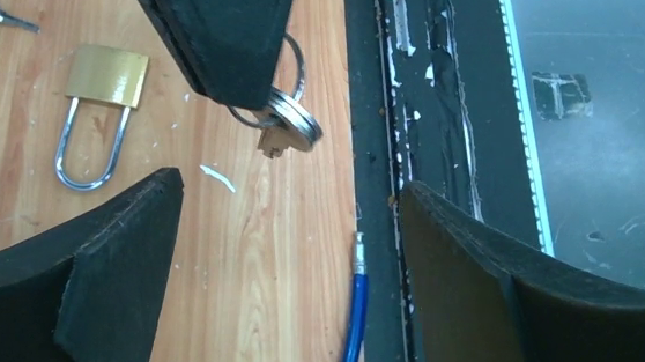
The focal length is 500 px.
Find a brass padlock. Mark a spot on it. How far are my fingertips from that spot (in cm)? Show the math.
Where the fingertips would meet: pixel (289, 186), depth ≈ 14.9 cm
Brass padlock: pixel (108, 73), depth ≈ 39.2 cm
Ahead = object depth - fingertip depth = 39.2 - 14.9 = 24.3 cm
Right of the fingertips ≈ -14.4 cm
Down from the fingertips ≈ -5.8 cm
Distance = sqrt(ahead^2 + right^2 + down^2) = sqrt(24.3^2 + (-14.4)^2 + (-5.8)^2) = 28.8 cm
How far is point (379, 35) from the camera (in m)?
0.465
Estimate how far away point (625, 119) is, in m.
0.464
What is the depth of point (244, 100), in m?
0.103
